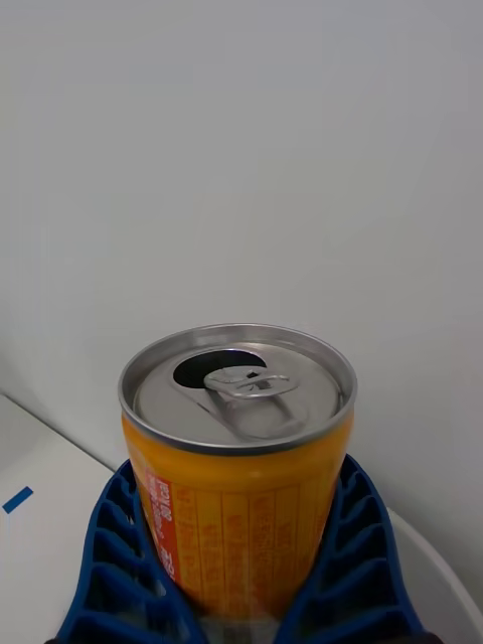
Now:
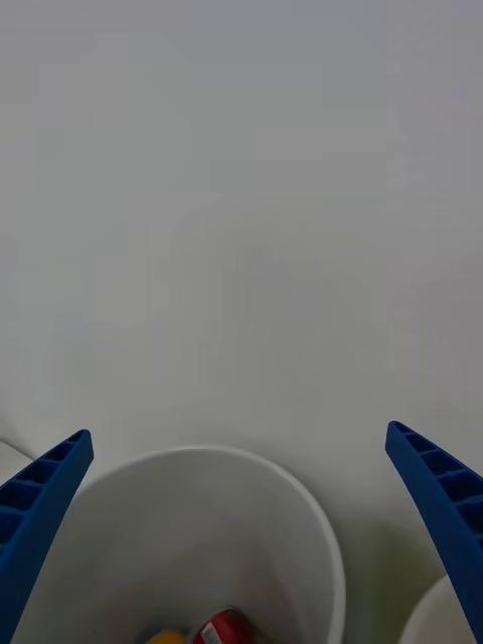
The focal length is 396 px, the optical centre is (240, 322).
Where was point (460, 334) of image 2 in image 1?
out of view
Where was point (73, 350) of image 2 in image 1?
[105, 333]
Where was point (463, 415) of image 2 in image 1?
out of view
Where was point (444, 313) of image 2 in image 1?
out of view
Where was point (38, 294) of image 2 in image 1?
[61, 265]
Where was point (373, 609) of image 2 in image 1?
out of view
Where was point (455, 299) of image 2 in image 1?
out of view
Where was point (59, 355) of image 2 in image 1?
[88, 337]
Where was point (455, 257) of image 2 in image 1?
out of view
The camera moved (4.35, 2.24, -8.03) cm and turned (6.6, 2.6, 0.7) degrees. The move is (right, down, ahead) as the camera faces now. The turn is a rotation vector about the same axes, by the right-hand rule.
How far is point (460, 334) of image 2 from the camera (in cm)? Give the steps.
Same point in image 1: out of view, so can't triangulate
Depth ≈ 21.9 cm
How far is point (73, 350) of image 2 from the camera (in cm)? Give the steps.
Same point in image 1: (105, 333)
Lens distortion: small
Corrected for the turn = (105, 333) rotated by (-6.6, -2.6, -0.7) degrees = (84, 381)
Shift in y = 381 − 350 = 31 px
Pixels from centre = 381 − 322 = 59 px
Depth = (focal length × move down − pixels from centre × move ahead) / shift = (396 × 2.24 − 59 × (-8.03)) / 31 = (887.04 − (-473.77)) / 31 = 1360.81 / 31 = 43.9 cm
